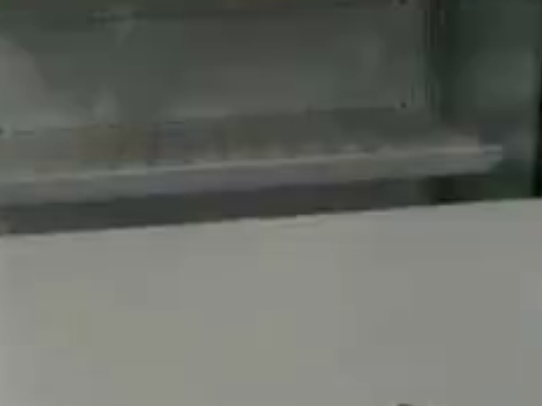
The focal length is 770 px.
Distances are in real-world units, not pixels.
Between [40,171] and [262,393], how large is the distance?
0.917m

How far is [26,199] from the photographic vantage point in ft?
3.770

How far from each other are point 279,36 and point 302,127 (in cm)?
21.2

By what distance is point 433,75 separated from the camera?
5.033 ft

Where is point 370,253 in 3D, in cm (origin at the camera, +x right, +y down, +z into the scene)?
(6.9, 3.6, 53.8)

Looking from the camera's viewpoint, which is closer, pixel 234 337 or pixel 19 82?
pixel 234 337

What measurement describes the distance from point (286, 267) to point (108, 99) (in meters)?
1.052

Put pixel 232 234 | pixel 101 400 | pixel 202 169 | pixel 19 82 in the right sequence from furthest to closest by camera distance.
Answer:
1. pixel 19 82
2. pixel 202 169
3. pixel 232 234
4. pixel 101 400

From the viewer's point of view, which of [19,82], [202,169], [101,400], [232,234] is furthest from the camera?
[19,82]

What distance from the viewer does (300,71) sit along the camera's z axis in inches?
59.70

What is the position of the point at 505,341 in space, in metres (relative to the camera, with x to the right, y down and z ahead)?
(0.121, 0.072, 0.396)

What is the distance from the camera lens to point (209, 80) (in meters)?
1.500

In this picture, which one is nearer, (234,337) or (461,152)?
(234,337)

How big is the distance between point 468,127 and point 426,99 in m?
0.220

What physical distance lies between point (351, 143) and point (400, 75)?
0.344 m

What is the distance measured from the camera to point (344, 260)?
52.3 centimetres

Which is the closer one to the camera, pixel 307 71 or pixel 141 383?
pixel 141 383

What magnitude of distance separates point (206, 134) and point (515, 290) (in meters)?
0.974

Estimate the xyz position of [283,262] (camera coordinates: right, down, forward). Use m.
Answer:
(0.008, 0.041, 0.521)

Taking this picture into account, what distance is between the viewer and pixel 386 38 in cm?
152.2

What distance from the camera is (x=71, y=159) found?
48.94 inches

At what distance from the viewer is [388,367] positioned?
37.2 centimetres

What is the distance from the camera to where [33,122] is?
1479 mm
